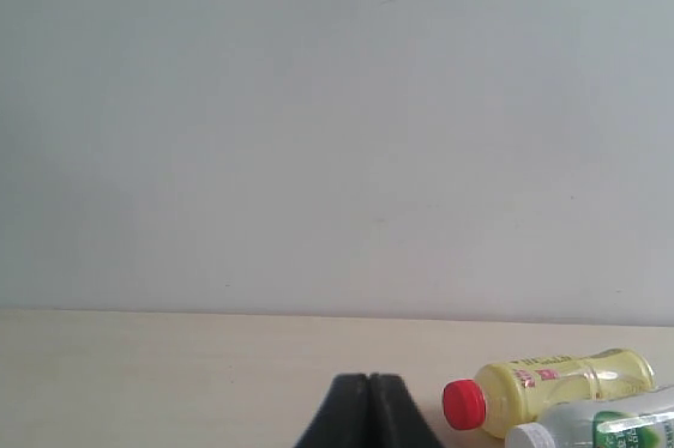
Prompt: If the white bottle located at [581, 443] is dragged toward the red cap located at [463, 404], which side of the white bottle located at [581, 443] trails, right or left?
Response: Right

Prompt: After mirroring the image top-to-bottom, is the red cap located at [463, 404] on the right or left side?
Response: Right

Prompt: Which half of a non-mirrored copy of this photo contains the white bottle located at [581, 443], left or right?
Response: Right

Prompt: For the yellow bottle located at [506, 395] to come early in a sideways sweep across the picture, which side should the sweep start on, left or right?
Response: Right

